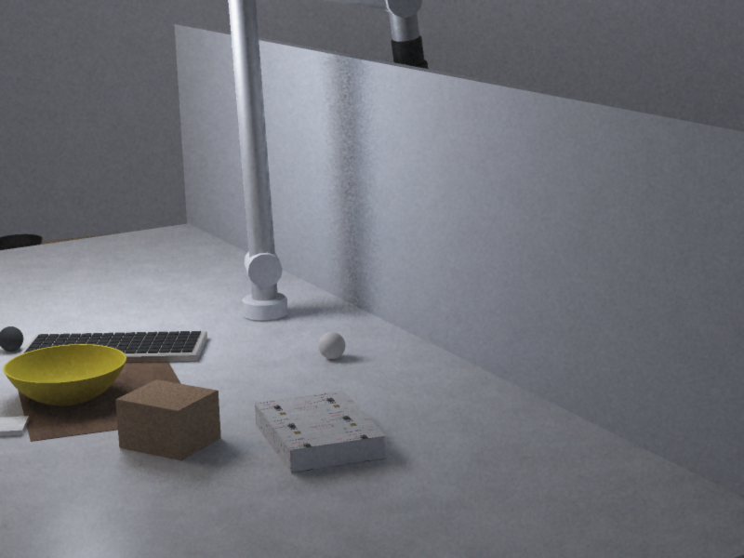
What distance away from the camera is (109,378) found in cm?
221.4

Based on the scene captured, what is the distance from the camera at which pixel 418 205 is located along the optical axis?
2445 millimetres

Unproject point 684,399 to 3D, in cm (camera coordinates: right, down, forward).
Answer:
(40.7, 15.7, 190.7)

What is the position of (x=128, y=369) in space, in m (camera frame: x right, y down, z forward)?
(-0.397, 0.148, 2.387)

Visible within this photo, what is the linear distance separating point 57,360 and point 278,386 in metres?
0.36

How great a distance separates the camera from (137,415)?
2.02 m

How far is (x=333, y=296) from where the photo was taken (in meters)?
2.78

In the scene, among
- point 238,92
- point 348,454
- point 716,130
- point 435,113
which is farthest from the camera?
point 238,92

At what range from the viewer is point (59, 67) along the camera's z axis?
5018 millimetres

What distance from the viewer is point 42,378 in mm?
2308

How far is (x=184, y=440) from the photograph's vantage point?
6.576 feet

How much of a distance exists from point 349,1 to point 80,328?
752mm

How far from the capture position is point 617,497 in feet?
6.06

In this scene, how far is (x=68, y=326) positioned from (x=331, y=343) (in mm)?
541

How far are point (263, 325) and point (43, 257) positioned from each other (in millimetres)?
753

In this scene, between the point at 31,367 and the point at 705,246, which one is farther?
the point at 31,367

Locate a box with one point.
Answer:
(168, 419)

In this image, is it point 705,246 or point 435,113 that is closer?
point 705,246
